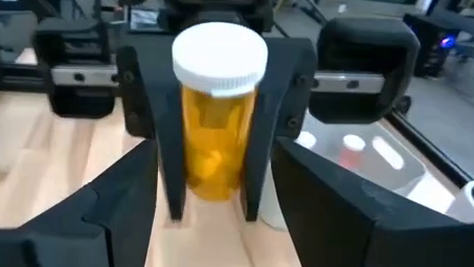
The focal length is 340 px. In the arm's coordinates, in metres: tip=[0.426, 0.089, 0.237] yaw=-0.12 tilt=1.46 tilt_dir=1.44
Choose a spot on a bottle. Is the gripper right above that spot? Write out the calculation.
Bottle: pixel (215, 136)
Spot straight below the gripper: (221, 156)
Gap right in the image: about -0.004 m
Gap up in the image: about -0.002 m
Image right, in the arm's axes = (cos(yaw), sin(yaw)) = (cos(-0.12), sin(-0.12)) = (0.993, -0.120)
Image up, in the arm's axes = (-sin(yaw), cos(yaw)) = (0.120, 0.993)
Move = gap right * image right + gap up * image up = -0.004 * (0.993, -0.120) + (-0.002) * (0.120, 0.993) = (-0.004, -0.002) m
New position = tip + move = (0.426, 0.089) + (-0.004, -0.002) = (0.422, 0.087) m
Distance to move = sqrt((-0.004)^2 + (-0.002)^2) = 0.004 m
Lined up (within 0.02 m)? 0.004 < 0.02, so yes
